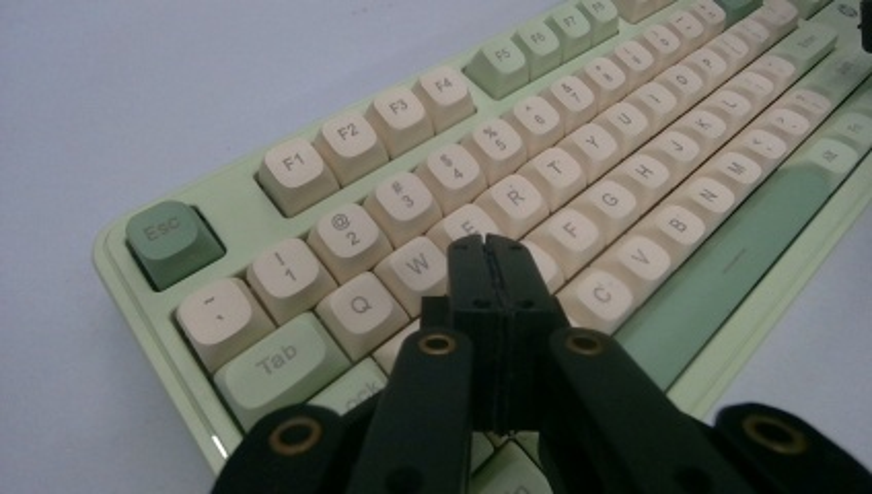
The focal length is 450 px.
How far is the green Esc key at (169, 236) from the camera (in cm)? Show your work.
Real size ≈ 1.9 cm
Endpoints: (153, 207), (190, 273)
Size in pixels = √((190 − 153)² + (273 − 207)²) = 76 px
Distance from the camera = focal length × real size / size in pixels = 450 × 1.9 / 76 = 11.2 cm
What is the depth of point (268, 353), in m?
0.105
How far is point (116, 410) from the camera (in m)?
0.125
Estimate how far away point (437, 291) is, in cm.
12.0
